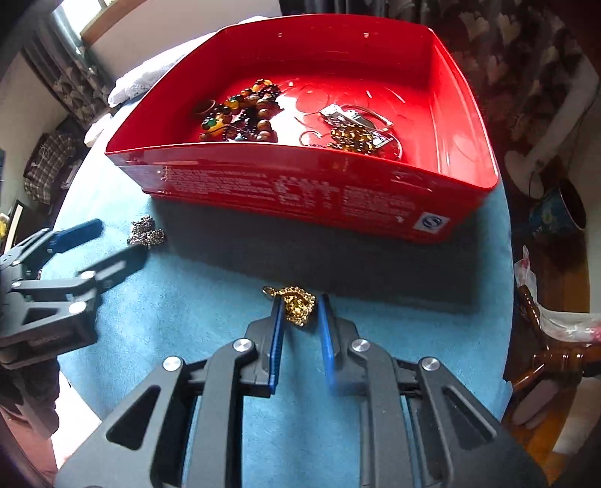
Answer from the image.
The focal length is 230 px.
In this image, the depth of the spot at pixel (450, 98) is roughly 12.0 cm.
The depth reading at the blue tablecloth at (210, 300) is 13.7 cm.
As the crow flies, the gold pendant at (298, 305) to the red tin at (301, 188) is 6.3 cm.
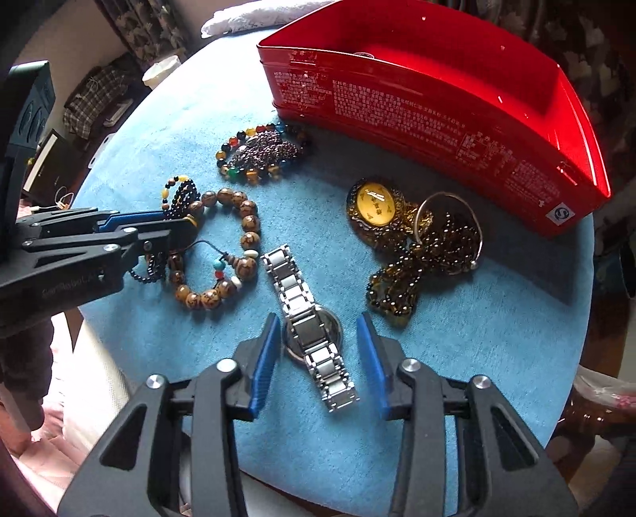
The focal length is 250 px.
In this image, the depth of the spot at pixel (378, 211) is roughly 13.1 cm.
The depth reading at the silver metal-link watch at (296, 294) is 12.5 cm.
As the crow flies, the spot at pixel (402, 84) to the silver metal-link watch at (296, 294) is 12.4 cm.
